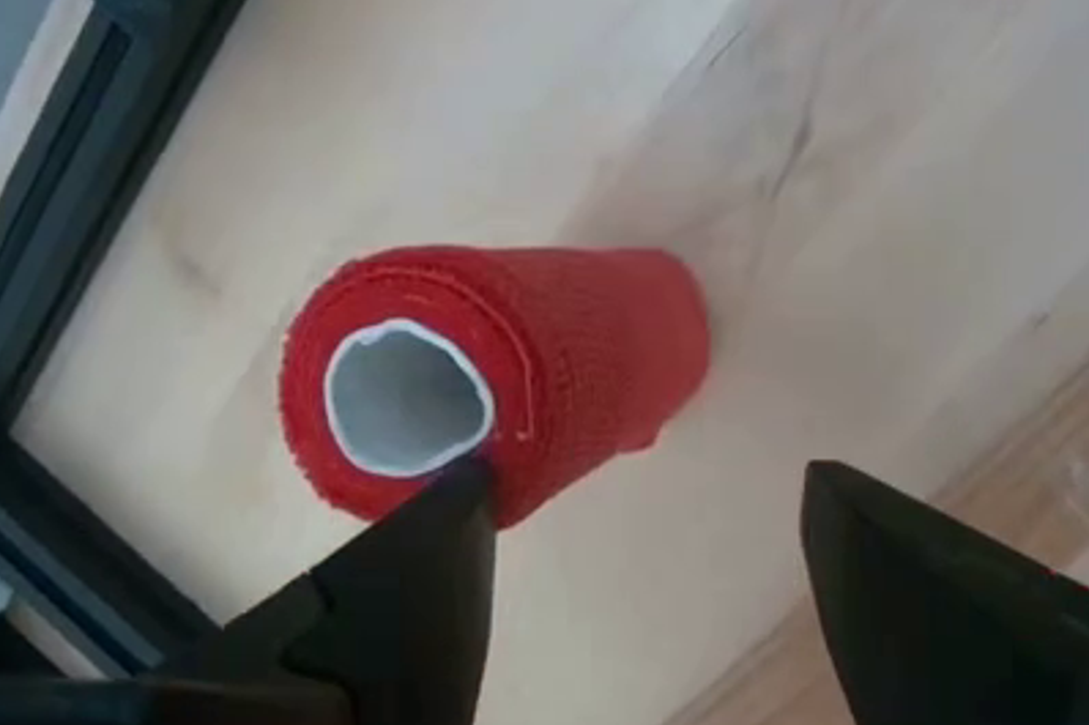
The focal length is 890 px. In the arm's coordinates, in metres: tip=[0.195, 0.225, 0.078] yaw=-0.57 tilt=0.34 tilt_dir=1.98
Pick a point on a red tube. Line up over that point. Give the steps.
Red tube: pixel (518, 381)
Going straight down, the gripper lands at: (751, 362)
Error right in the image ≈ -0.019 m
Error up in the image ≈ 0.014 m (measured parallel to the ground, though from here the point appears below the landing spot)
Image right, in the arm's axes = (cos(yaw), sin(yaw)) = (cos(-0.57), sin(-0.57)) = (0.842, -0.540)
Image up, in the arm's axes = (-sin(yaw), cos(yaw)) = (0.540, 0.842)
Move = error right × image right + error up × image up = -0.019 × (0.842, -0.540) + 0.014 × (0.540, 0.842) = (-0.008, 0.022) m
New position = tip + move = (0.195, 0.225) + (-0.008, 0.022) = (0.187, 0.247) m
Length of the move = √((-0.008)² + 0.022²) = 0.023 m
Already lined up (within 0.02 m)? 0.023 ≥ 0.02, so no
